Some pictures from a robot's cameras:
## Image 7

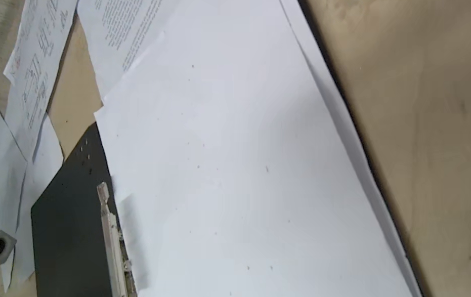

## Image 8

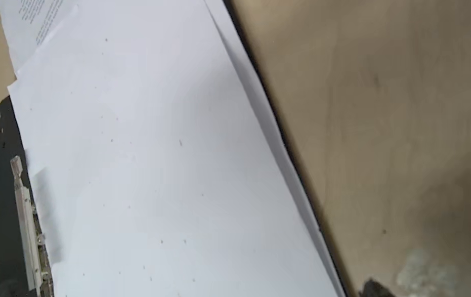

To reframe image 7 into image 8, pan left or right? right
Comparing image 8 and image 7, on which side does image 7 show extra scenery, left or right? left
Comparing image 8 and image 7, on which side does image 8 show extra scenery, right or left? right
